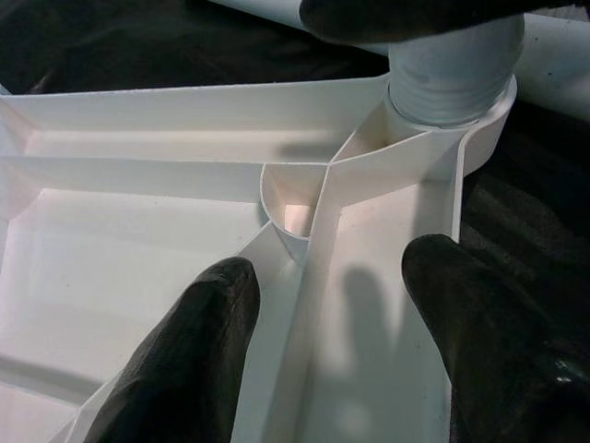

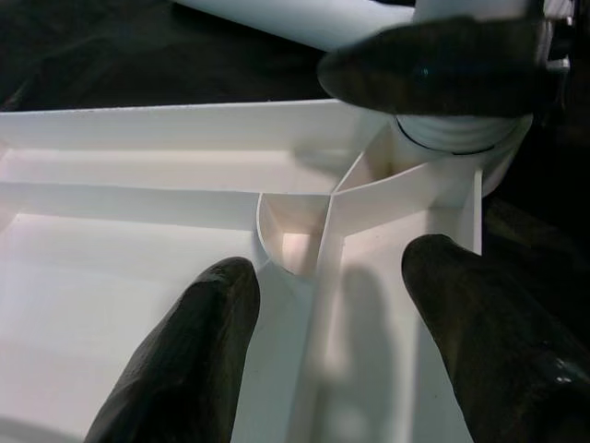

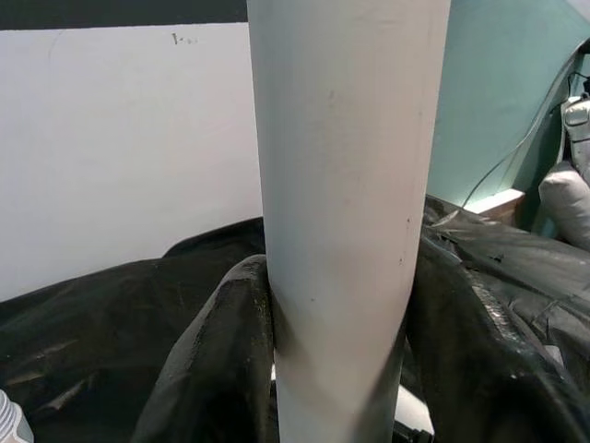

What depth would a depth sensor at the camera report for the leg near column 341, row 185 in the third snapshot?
Approx. 64 mm
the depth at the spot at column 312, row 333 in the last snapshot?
Approx. 76 mm
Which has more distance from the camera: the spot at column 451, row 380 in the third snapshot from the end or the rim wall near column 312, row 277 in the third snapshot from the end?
The rim wall near column 312, row 277 in the third snapshot from the end
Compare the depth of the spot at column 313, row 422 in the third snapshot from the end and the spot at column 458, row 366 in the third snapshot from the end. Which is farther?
The spot at column 313, row 422 in the third snapshot from the end
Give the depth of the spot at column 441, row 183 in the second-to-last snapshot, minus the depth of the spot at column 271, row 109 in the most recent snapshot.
97 mm
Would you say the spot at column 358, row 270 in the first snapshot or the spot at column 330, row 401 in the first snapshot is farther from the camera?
The spot at column 358, row 270 in the first snapshot
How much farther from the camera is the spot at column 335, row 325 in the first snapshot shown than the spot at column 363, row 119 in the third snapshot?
93 mm
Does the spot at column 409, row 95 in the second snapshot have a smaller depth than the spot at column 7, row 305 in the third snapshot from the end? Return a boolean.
True
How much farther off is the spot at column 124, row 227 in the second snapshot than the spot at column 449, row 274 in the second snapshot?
Approx. 140 mm
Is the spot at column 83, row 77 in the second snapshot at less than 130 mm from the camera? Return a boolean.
False
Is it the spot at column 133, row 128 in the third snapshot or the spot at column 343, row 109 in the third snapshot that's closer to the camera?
The spot at column 343, row 109 in the third snapshot
